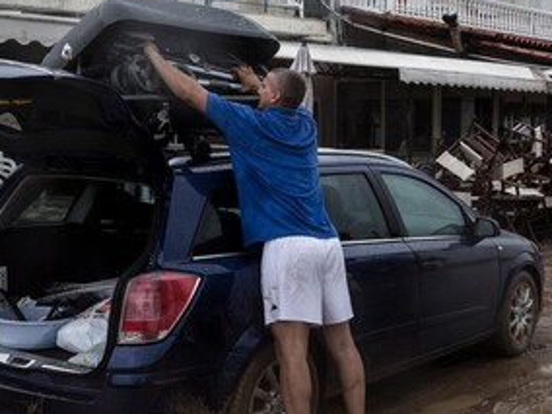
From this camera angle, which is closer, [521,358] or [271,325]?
[271,325]

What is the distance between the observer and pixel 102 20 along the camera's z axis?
12.9ft

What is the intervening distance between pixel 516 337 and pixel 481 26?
1400cm

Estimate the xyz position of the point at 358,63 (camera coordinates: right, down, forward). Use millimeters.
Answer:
(1187, -2069, 12821)

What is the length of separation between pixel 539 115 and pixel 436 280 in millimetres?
17239

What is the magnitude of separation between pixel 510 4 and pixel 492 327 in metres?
15.6

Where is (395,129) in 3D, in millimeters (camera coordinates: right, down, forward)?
(2425, -1579, 18073)

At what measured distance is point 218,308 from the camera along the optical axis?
395 centimetres

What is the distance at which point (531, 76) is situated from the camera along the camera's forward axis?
49.9 feet

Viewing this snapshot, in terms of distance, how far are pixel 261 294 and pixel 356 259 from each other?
76 centimetres

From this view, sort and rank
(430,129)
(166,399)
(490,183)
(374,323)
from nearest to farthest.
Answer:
1. (166,399)
2. (374,323)
3. (490,183)
4. (430,129)

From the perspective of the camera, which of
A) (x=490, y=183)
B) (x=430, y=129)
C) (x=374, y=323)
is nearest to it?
(x=374, y=323)

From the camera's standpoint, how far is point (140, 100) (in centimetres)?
404

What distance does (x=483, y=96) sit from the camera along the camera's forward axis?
19.7 meters

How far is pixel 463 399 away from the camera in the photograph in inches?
210

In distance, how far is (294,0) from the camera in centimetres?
1639

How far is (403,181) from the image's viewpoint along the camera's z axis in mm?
5444

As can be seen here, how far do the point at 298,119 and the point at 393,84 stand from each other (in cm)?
1398

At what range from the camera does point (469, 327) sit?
560 cm

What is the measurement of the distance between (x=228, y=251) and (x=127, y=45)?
103cm

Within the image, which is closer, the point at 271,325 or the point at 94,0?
the point at 271,325

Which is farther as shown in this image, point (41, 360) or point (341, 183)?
point (341, 183)

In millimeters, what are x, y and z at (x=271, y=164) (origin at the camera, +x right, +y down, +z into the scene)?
(-18, -189, 3990)
